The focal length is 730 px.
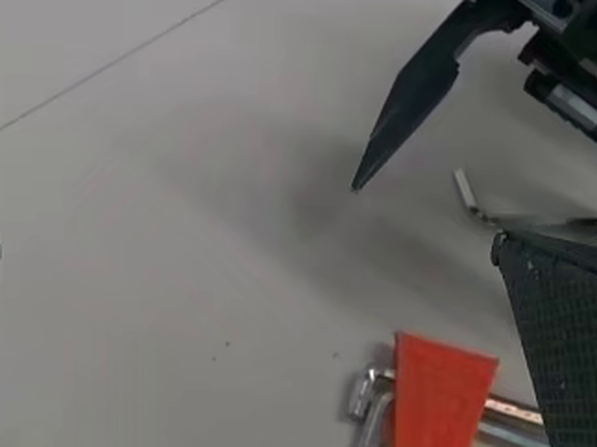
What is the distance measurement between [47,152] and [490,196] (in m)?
0.165

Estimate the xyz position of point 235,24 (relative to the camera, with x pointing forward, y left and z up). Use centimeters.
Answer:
(34.1, 3.0, 9.4)

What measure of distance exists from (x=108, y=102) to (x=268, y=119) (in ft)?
0.219

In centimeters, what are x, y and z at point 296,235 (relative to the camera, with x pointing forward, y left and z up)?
(25.2, 0.2, -0.4)

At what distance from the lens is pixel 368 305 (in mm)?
235

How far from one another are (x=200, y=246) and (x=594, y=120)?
5.11 inches

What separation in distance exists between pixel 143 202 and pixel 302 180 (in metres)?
0.059

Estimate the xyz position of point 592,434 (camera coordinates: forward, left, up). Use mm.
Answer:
(87, -32, -23)

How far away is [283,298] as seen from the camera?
23.3 centimetres

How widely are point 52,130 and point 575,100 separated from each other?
18.6 cm

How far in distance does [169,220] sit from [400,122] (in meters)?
0.084

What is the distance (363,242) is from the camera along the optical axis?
253 millimetres

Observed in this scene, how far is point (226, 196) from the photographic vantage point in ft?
0.855

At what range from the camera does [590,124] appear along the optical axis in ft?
0.795

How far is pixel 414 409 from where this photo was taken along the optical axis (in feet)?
0.677

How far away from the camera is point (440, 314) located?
236mm

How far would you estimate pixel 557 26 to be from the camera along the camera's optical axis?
21.7 cm

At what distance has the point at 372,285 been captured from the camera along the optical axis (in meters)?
0.241
